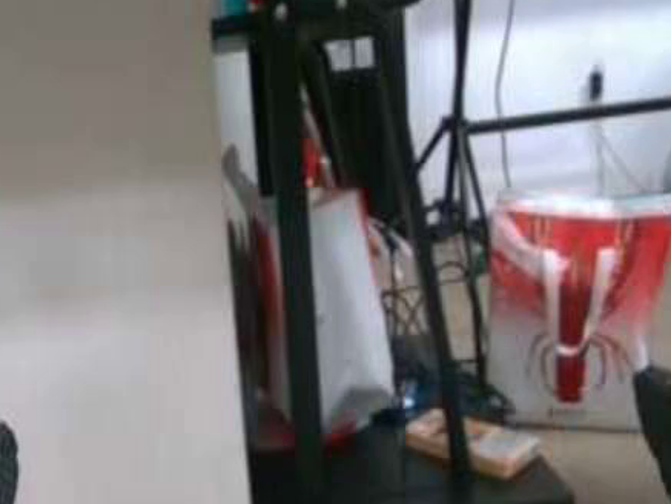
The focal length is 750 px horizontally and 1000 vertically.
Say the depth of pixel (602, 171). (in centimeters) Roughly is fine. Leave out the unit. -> 309
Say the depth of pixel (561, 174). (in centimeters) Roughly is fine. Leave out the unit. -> 307
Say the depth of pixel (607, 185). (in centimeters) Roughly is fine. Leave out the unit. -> 310
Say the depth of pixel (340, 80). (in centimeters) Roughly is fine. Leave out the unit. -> 279
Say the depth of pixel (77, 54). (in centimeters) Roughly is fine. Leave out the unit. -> 76
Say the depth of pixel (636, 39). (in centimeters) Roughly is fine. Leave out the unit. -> 306
